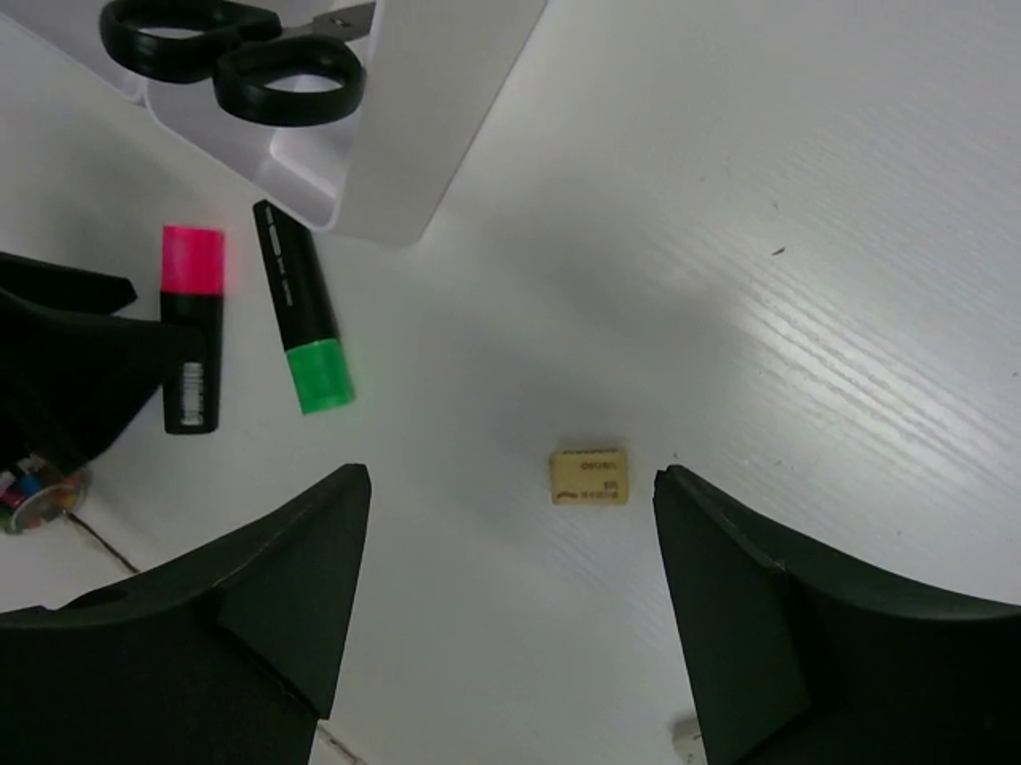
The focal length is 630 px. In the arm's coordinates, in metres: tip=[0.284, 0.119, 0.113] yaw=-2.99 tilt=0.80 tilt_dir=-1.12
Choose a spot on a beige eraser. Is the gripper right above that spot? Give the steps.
Beige eraser: pixel (583, 477)
Going straight down, the gripper lands at: (600, 410)
Offset right in the picture ≈ -0.006 m
Offset up in the picture ≈ -0.027 m
Picture right, in the arm's axes = (cos(yaw), sin(yaw)) = (cos(-2.99), sin(-2.99)) = (-0.989, -0.151)
Picture up, in the arm's axes = (-sin(yaw), cos(yaw)) = (0.151, -0.989)
Move = offset right × picture right + offset up × picture up = -0.006 × (-0.989, -0.151) + (-0.027) × (0.151, -0.989) = (0.002, 0.028) m
Goal = tip + move = (0.284, 0.119) + (0.002, 0.028) = (0.286, 0.147) m
Length of the move = √(0.002² + 0.028²) = 0.028 m
Lined up (within 0.02 m)? 0.028 ≥ 0.02, so no
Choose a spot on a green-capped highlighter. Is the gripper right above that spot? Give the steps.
Green-capped highlighter: pixel (307, 322)
Going straight down, the gripper lands at: (600, 410)
Offset right in the picture ≈ -0.135 m
Offset up in the picture ≈ 0.039 m
Picture right, in the arm's axes = (cos(yaw), sin(yaw)) = (cos(-2.99), sin(-2.99)) = (-0.989, -0.151)
Picture up, in the arm's axes = (-sin(yaw), cos(yaw)) = (0.151, -0.989)
Move = offset right × picture right + offset up × picture up = -0.135 × (-0.989, -0.151) + 0.039 × (0.151, -0.989) = (0.139, -0.018) m
Goal = tip + move = (0.284, 0.119) + (0.139, -0.018) = (0.423, 0.101) m
Length of the move = √(0.139² + (-0.018)²) = 0.140 m
Lined up (within 0.02 m)? 0.140 ≥ 0.02, so no
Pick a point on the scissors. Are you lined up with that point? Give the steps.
Scissors: pixel (240, 47)
Going straight down, the gripper lands at: (600, 410)
Offset right in the picture ≈ -0.072 m
Offset up in the picture ≈ 0.108 m
Picture right, in the arm's axes = (cos(yaw), sin(yaw)) = (cos(-2.99), sin(-2.99)) = (-0.989, -0.151)
Picture up, in the arm's axes = (-sin(yaw), cos(yaw)) = (0.151, -0.989)
Move = offset right × picture right + offset up × picture up = -0.072 × (-0.989, -0.151) + 0.108 × (0.151, -0.989) = (0.088, -0.096) m
Goal = tip + move = (0.284, 0.119) + (0.088, -0.096) = (0.372, 0.023) m
Length of the move = √(0.088² + (-0.096)²) = 0.130 m
Lined up (within 0.02 m)? 0.130 ≥ 0.02, so no
